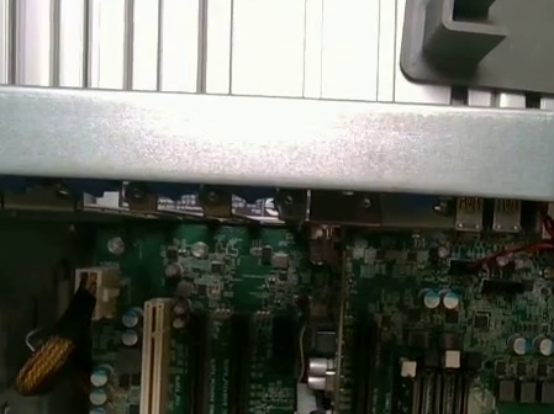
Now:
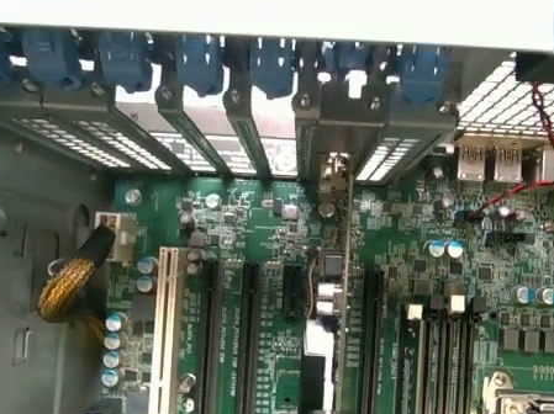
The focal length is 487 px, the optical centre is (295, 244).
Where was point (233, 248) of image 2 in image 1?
[221, 297]
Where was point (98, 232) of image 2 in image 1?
[77, 300]
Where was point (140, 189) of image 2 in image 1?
[122, 236]
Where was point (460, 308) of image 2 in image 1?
[455, 365]
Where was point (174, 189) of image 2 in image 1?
[158, 236]
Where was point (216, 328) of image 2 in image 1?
[205, 381]
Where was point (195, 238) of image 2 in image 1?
[182, 288]
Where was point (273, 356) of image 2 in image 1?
[264, 407]
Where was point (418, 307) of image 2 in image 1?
[412, 364]
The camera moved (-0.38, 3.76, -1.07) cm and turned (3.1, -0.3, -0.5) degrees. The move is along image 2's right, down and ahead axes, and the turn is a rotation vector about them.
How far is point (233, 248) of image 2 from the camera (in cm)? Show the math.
In image 1: (221, 297)
Lens distortion: small
Corrected for the turn = (221, 297) rotated by (-3.1, 0.3, 0.5) degrees = (222, 323)
Shift in y = 323 - 248 = 75 px
Pixels from centre = 323 - 244 = 79 px
Depth = (focal length * move down - pixels from centre * move ahead) / shift = (487 * 3.76 - 79 * (-1.07)) / 75 = (1831.12 - (-84.53)) / 75 = 1915.65 / 75 = 25.5 cm
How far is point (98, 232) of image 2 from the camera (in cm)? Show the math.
In image 1: (77, 300)
Lens distortion: small
Corrected for the turn = (77, 300) rotated by (-3.1, 0.3, 0.5) degrees = (78, 325)
Shift in y = 325 - 232 = 93 px
Pixels from centre = 325 - 244 = 81 px
Depth = (focal length * move down - pixels from centre * move ahead) / shift = (487 * 3.76 - 81 * (-1.07)) / 93 = (1831.12 - (-86.67)) / 93 = 1917.79 / 93 = 20.6 cm
